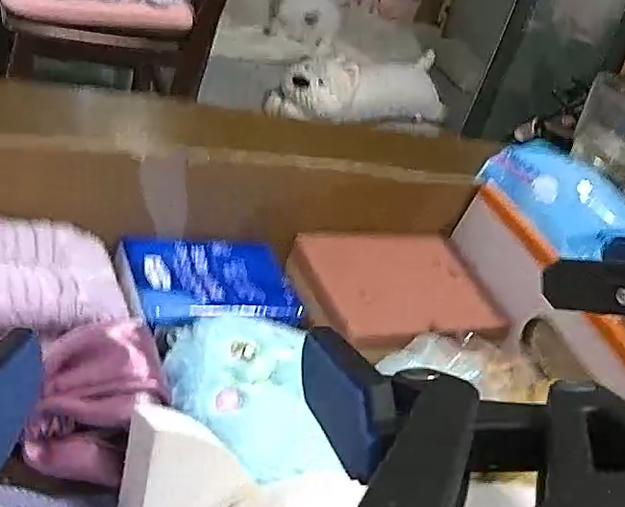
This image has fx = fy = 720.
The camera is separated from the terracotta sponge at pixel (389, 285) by 34.6 cm.
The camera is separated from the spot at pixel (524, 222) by 36.5 cm.
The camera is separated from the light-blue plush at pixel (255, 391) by 25.4 cm.
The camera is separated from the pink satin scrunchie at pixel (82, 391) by 22.0 cm.
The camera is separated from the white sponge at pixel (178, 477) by 20.5 cm.
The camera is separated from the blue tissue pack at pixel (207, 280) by 31.1 cm.
